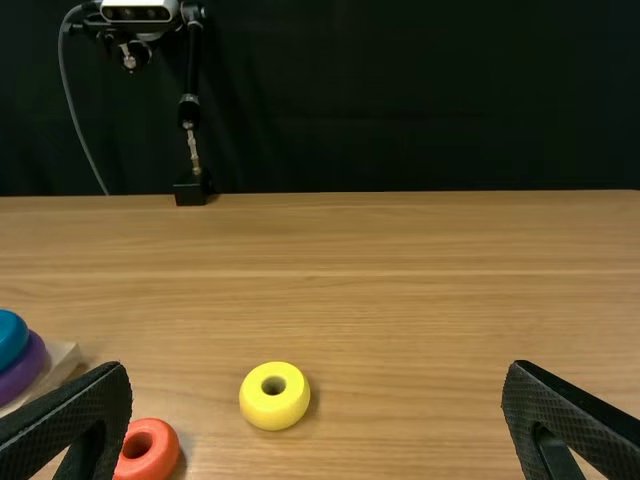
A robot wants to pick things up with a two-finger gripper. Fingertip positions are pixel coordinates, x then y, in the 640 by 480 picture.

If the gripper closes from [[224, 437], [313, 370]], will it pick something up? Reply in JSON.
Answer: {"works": true}

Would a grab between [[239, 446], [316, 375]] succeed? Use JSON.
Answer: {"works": true}

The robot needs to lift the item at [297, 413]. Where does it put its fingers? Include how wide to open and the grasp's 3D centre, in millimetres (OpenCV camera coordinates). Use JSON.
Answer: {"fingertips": [[226, 412], [325, 394]], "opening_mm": 70, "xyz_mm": [-26, 114, 273]}

